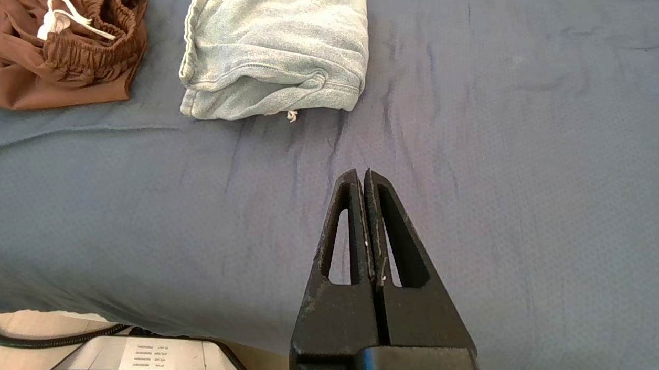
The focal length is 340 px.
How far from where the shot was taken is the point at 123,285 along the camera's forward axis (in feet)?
1.358

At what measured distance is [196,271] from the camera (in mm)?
402

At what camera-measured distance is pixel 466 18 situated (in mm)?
519

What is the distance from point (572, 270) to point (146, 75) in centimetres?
62.6

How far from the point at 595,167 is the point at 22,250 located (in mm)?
716

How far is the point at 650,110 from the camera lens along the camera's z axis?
0.454m

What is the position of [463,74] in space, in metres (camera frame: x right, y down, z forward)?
(0.189, -0.157, 0.478)

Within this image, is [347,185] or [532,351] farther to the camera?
[532,351]

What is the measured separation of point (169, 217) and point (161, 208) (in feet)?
0.053

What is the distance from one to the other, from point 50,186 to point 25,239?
68 mm

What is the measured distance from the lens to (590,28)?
52.2 cm

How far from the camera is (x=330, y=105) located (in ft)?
1.389

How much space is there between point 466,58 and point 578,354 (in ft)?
1.309

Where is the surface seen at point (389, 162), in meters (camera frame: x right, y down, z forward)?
(0.076, -0.029, 0.433)

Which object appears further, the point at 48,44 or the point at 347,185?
the point at 48,44

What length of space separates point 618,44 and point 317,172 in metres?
0.503

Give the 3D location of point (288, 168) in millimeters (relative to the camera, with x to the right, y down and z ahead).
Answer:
(-52, -21, 435)

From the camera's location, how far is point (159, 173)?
0.435 m

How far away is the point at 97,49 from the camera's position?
1.503 feet

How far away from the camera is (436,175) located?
42.5cm
